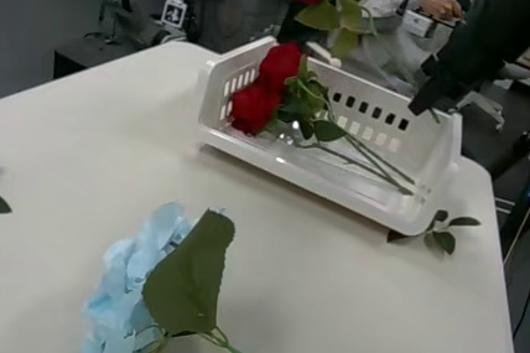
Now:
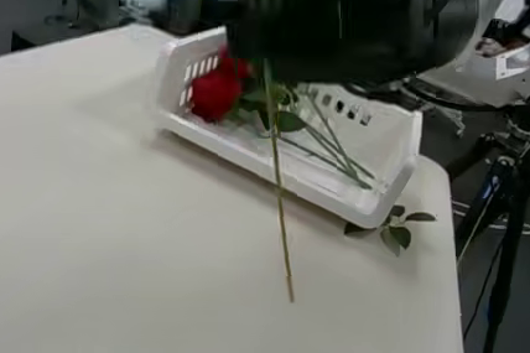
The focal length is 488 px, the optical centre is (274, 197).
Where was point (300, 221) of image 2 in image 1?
[342, 230]
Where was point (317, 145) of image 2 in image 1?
[356, 153]
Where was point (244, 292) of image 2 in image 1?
[291, 304]
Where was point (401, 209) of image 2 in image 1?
[444, 214]
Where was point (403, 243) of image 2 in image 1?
[447, 248]
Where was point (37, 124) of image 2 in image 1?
[87, 146]
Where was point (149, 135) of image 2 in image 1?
[190, 151]
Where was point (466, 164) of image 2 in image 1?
[508, 162]
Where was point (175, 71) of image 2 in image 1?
[215, 87]
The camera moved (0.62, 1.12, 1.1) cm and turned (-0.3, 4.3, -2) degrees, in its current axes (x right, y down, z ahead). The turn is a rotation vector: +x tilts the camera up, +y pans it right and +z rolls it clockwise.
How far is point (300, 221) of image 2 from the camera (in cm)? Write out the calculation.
In image 1: (342, 230)
Lens distortion: small
Without the rotation = (342, 230) rotated by (0.3, -4.3, 2) degrees = (304, 229)
Shift in y = 229 - 221 = 8 px, too small to triangulate
Depth ≈ 63.5 cm
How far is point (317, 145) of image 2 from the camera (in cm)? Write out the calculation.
In image 1: (356, 153)
Lens distortion: small
Without the rotation = (356, 153) rotated by (0.3, -4.3, 2) degrees = (320, 153)
Shift in y = 153 - 145 = 8 px, too small to triangulate
Depth ≈ 83.1 cm
